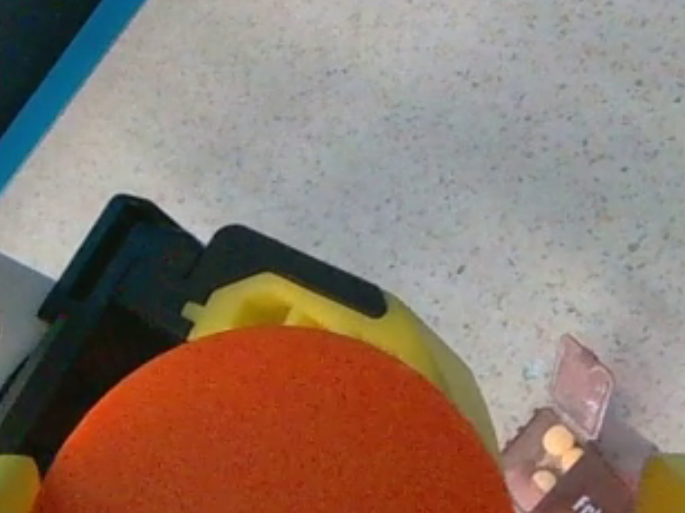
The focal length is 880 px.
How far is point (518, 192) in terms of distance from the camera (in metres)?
0.435

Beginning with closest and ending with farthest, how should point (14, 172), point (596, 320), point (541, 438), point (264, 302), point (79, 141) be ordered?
point (264, 302) < point (541, 438) < point (596, 320) < point (79, 141) < point (14, 172)

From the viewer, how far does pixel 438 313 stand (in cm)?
43.9

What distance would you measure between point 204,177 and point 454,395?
0.440 metres

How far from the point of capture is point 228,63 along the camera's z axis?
0.600 meters

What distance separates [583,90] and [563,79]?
14 millimetres

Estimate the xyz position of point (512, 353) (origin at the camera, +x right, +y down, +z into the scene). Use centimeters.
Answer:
(7.8, 4.4, 40.9)

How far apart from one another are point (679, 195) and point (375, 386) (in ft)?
1.098

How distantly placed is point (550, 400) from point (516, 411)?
0.054ft

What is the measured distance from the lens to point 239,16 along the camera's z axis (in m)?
0.612

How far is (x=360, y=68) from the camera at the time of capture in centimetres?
52.7

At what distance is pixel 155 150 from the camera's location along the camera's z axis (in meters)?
0.614

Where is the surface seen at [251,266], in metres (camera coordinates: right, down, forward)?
(-0.018, 0.002, 0.174)

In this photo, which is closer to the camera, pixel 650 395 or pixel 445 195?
pixel 650 395

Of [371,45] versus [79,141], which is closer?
[371,45]

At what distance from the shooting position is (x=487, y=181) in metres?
0.448

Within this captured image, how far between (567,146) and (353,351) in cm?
35.9

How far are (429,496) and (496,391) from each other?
0.330 m

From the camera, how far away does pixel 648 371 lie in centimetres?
37.2

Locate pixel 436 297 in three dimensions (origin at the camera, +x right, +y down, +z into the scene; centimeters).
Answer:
(4.7, 2.0, 44.2)

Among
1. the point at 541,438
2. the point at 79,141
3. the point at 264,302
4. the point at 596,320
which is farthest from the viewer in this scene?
the point at 79,141

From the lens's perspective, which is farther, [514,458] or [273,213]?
[273,213]

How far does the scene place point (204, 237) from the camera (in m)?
0.555
